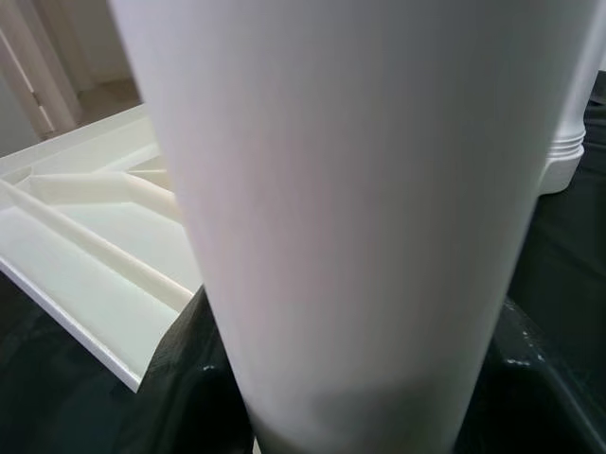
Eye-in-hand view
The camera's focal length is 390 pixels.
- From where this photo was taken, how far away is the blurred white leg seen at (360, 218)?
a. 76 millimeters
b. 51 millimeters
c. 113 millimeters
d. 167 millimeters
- b
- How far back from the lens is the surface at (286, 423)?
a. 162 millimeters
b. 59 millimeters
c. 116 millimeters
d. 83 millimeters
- b
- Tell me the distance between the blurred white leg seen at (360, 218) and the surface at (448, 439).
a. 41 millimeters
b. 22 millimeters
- a
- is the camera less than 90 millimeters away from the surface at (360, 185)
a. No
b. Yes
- b
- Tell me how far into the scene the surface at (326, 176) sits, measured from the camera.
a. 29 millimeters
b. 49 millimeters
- b
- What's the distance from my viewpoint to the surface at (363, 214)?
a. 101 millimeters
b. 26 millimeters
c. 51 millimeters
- c
